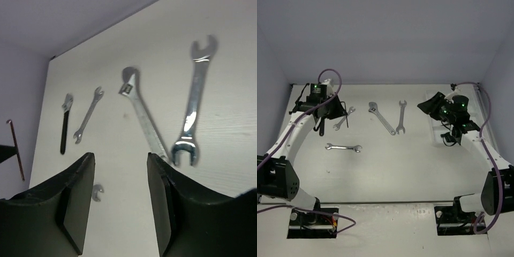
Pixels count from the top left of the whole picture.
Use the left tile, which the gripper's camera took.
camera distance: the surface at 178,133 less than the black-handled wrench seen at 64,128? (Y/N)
Y
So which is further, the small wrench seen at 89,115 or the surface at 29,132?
The surface at 29,132
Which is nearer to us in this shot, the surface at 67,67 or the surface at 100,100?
The surface at 100,100
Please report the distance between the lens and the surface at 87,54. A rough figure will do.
~0.64 m
